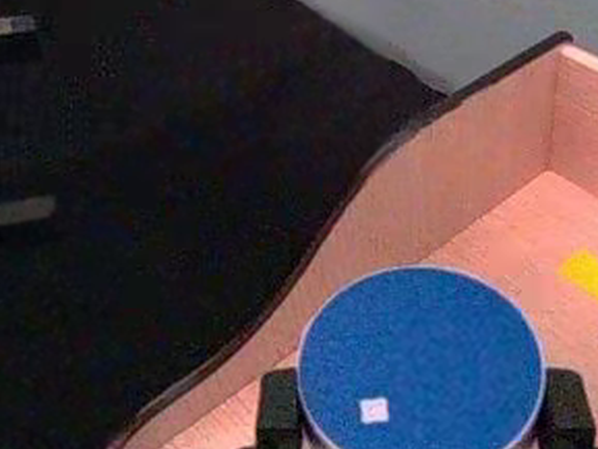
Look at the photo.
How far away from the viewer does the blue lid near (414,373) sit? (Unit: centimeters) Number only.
14.8
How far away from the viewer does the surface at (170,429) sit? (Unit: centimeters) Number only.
23.6
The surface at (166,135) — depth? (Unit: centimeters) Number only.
48.0
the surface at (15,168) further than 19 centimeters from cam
Yes
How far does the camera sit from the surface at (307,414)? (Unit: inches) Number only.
5.8
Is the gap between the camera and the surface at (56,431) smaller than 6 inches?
No
